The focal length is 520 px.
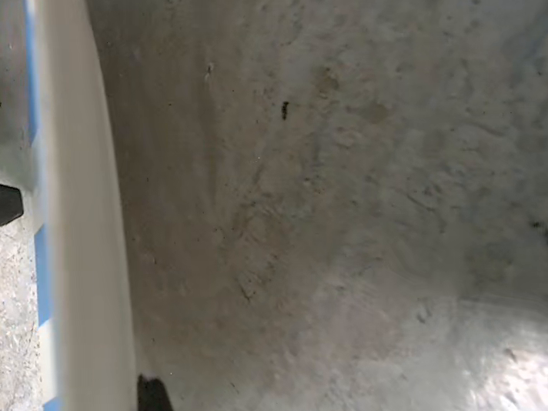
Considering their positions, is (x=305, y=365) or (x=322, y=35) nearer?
(x=322, y=35)

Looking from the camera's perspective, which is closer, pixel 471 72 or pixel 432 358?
pixel 471 72

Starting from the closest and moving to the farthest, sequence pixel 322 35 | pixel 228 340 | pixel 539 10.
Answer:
1. pixel 539 10
2. pixel 322 35
3. pixel 228 340

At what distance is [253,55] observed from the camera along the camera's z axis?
0.143m

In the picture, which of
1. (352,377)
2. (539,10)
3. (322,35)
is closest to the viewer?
(539,10)

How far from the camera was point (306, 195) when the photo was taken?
5.72 inches

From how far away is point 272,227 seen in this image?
0.505 ft

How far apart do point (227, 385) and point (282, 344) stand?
29mm

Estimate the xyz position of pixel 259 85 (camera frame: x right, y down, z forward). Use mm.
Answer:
(-4, -31, 144)

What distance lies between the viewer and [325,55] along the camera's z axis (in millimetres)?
132

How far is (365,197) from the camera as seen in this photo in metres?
0.136

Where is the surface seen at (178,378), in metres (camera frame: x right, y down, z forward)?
(-0.035, 0.056, 0.192)

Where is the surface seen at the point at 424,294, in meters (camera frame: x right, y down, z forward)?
(0.030, 0.017, 0.135)

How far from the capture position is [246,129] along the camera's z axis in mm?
150

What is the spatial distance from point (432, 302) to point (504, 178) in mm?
31

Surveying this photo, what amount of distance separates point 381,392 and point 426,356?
0.016m

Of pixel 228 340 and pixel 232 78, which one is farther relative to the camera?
pixel 228 340

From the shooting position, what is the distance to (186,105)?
0.160 meters

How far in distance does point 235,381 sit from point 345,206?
0.227ft

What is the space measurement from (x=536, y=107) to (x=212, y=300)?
3.97 inches

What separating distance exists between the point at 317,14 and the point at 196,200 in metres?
0.066

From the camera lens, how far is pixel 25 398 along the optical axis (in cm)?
27.3

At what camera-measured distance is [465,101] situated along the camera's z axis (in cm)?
11.9
